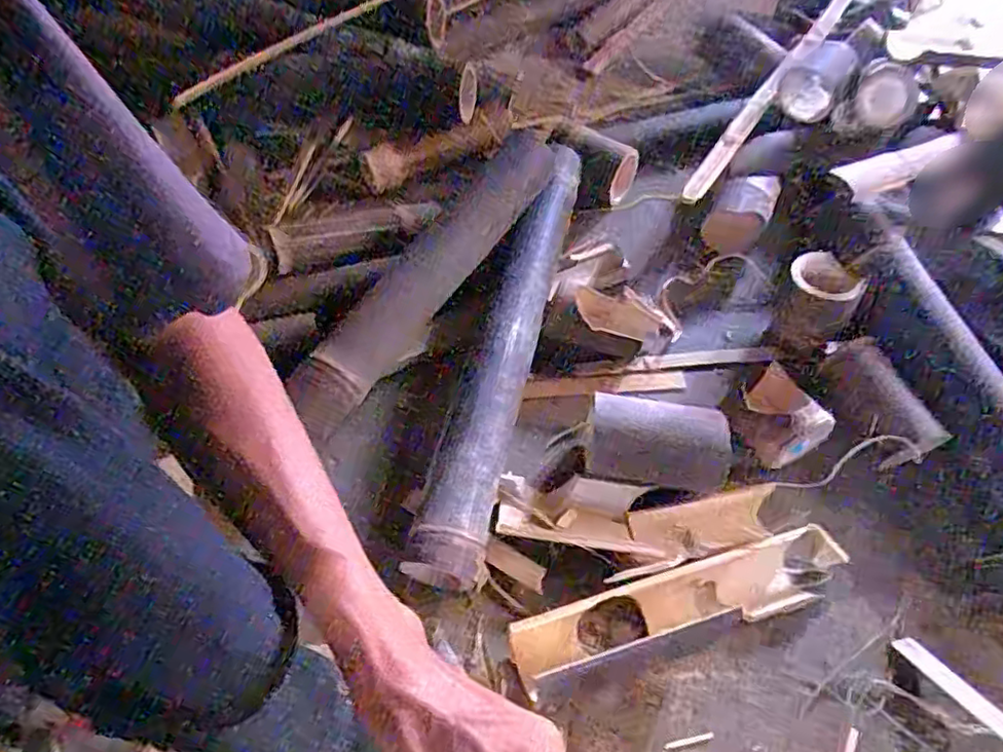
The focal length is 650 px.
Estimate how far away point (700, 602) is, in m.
0.56
